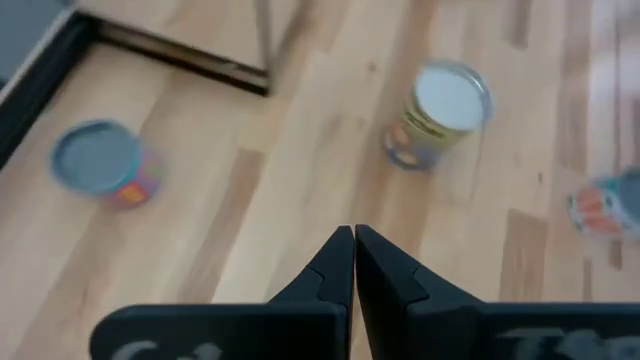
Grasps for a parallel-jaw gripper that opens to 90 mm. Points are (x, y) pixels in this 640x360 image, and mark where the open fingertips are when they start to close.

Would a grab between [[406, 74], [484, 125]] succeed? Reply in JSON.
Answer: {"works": true}

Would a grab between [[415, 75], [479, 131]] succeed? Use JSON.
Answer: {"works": true}

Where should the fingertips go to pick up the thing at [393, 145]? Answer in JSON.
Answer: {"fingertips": [[400, 82], [476, 143]]}

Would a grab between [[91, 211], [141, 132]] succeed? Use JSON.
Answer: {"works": true}

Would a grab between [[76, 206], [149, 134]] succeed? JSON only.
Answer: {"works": true}

